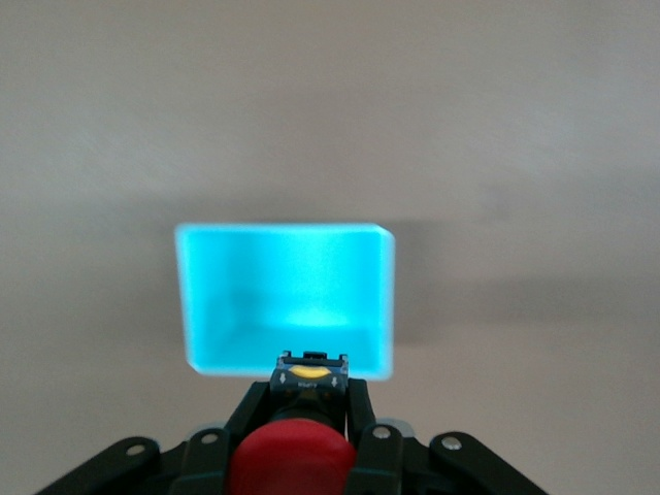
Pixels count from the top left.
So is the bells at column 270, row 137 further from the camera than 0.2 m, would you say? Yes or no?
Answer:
I'd need a view that shows the bells, and this one doesn't.
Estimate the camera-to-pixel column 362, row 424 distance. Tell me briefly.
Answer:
Roughly 0.125 m.
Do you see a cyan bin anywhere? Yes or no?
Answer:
yes
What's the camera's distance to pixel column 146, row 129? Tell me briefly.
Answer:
It's 0.327 m away.
